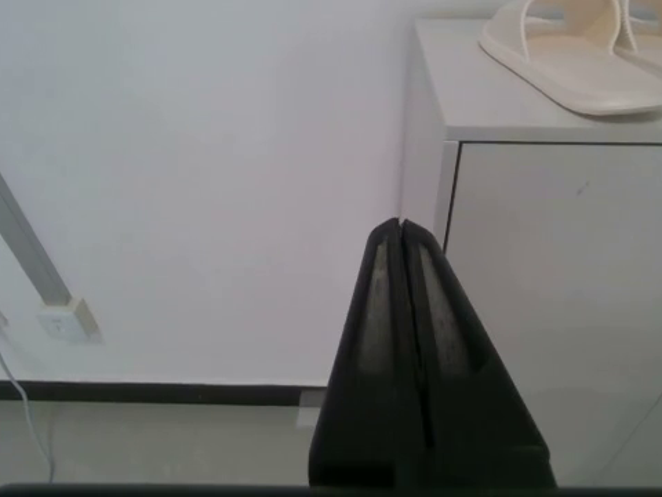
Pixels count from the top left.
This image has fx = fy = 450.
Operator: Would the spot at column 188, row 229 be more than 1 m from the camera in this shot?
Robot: no
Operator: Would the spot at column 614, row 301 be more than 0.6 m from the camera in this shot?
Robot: no
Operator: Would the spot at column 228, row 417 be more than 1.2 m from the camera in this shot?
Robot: no
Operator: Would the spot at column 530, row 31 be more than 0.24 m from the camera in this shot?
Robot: yes
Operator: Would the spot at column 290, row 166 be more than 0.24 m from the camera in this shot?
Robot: yes
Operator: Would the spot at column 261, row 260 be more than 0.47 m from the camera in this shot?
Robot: yes
